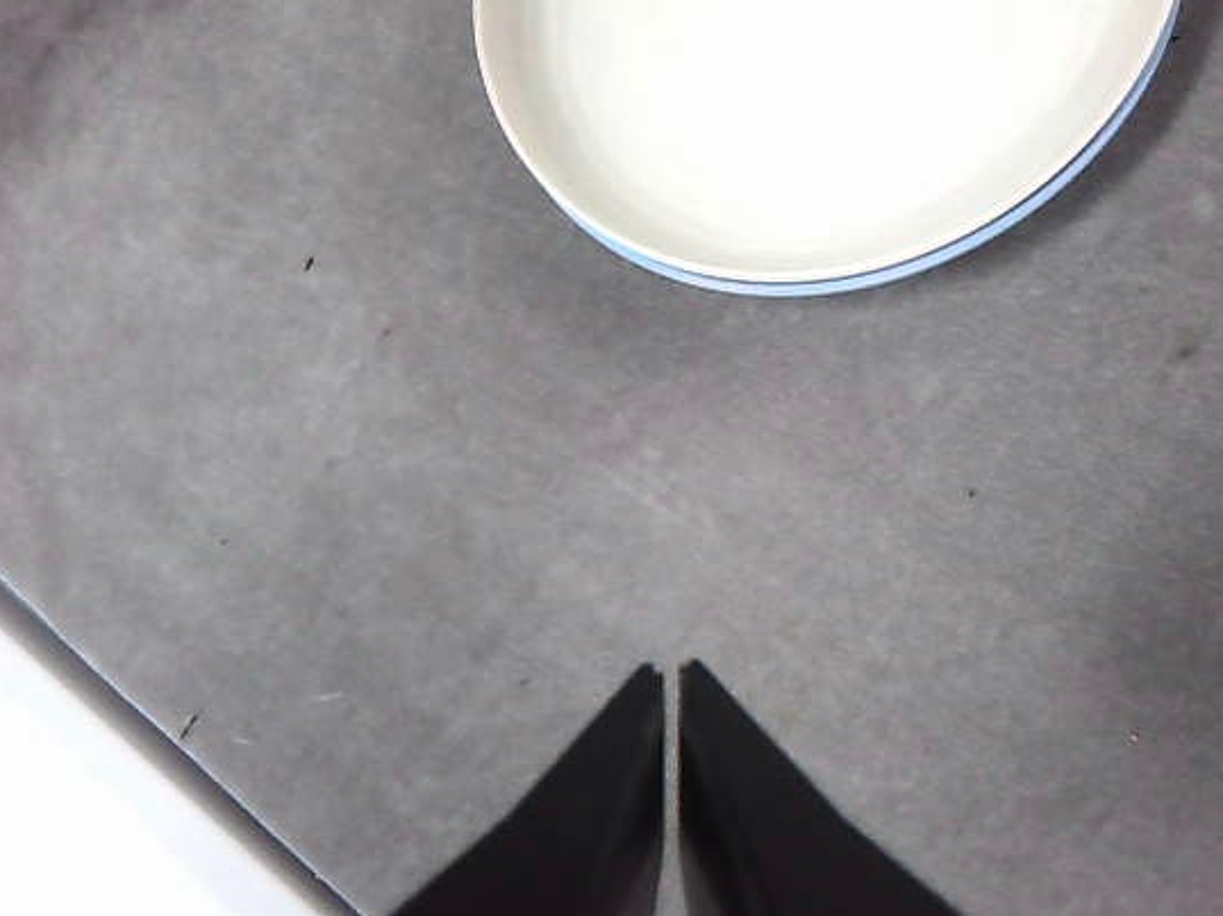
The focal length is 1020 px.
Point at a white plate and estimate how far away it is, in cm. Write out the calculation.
Location: (828, 80)
Endpoints: (492, 103), (1137, 103)
Size in pixels = 1137 - 492 = 645 px
True size ~ 18.0 cm
Depth = focal length * true size / size in pixels = 1020 * 18.0 / 645 = 28.5 cm
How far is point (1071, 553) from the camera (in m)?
0.263
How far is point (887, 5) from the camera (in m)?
0.309
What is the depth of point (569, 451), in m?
0.313
